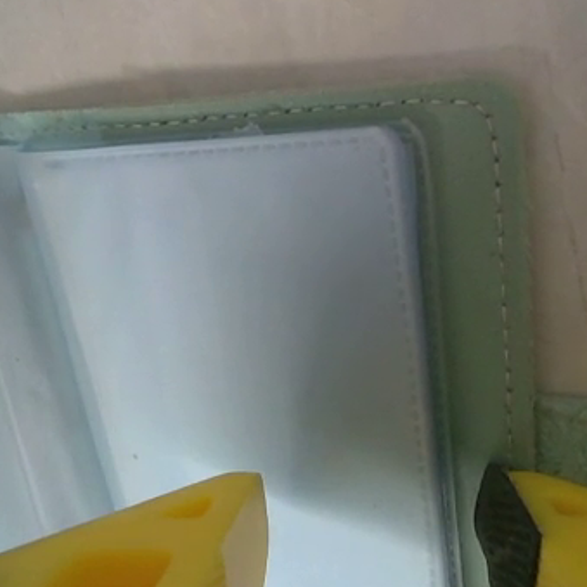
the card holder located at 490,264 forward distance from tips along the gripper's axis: 6 millimeters
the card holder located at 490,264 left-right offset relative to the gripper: Right by 13 millimeters
